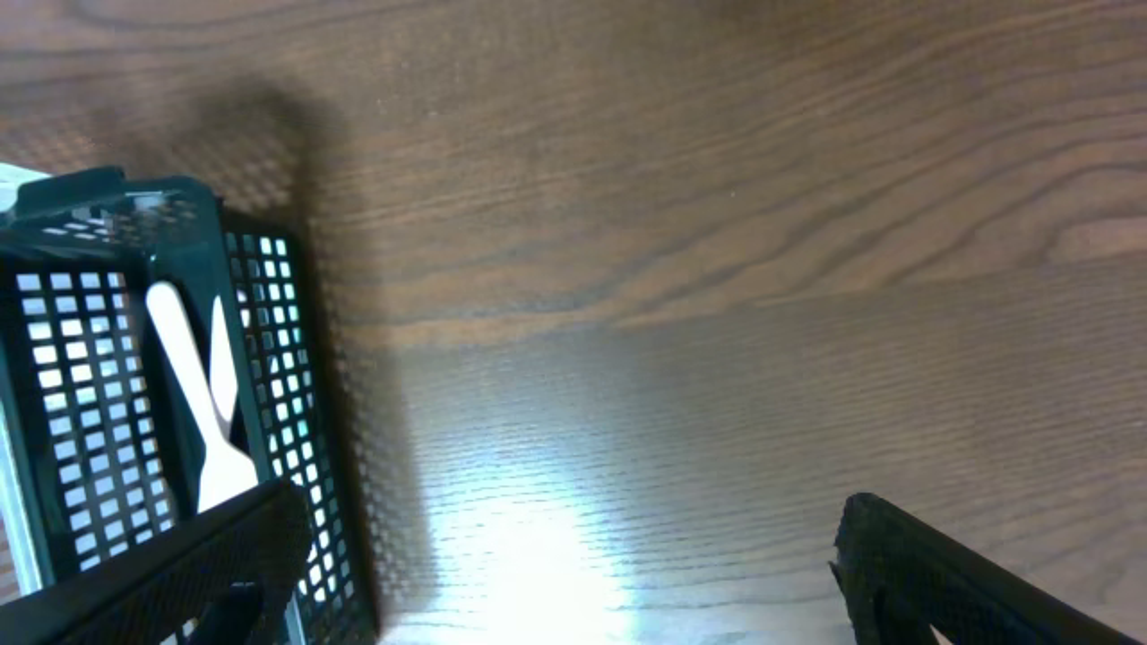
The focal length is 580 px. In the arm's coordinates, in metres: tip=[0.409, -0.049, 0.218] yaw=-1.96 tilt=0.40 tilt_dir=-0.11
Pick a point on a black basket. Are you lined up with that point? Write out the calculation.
Black basket: at (104, 233)
Spot straight below the gripper: (618, 365)
Error right in the image: about -0.263 m
Error up in the image: about 0.069 m
Image right, in the arm's axes = (cos(yaw), sin(yaw)) = (cos(-1.96), sin(-1.96)) = (-0.379, -0.925)
Image up, in the arm's axes = (-sin(yaw), cos(yaw)) = (0.925, -0.379)
Move = error right * image right + error up * image up = -0.263 * (-0.379, -0.925) + 0.069 * (0.925, -0.379) = (0.164, 0.217) m
New position = tip + move = (0.409, -0.049) + (0.164, 0.217) = (0.573, 0.168) m
Length of the move = sqrt(0.164^2 + 0.217^2) = 0.272 m
Lined up (within 0.02 m)? 0.272 >= 0.02, so no
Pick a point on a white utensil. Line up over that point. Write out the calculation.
White utensil: at (228, 477)
Spot straight below the gripper: (618, 365)
Error right in the image: about -0.223 m
Error up in the image: about -0.068 m
Image right, in the arm's axes = (cos(yaw), sin(yaw)) = (cos(-1.96), sin(-1.96)) = (-0.379, -0.925)
Image up, in the arm's axes = (-sin(yaw), cos(yaw)) = (0.925, -0.379)
Move = error right * image right + error up * image up = -0.223 * (-0.379, -0.925) + (-0.068) * (0.925, -0.379) = (0.022, 0.232) m
New position = tip + move = (0.409, -0.049) + (0.022, 0.232) = (0.431, 0.183) m
Length of the move = sqrt(0.022^2 + 0.232^2) = 0.233 m
Lined up already (within 0.02 m)? 0.233 >= 0.02, so no
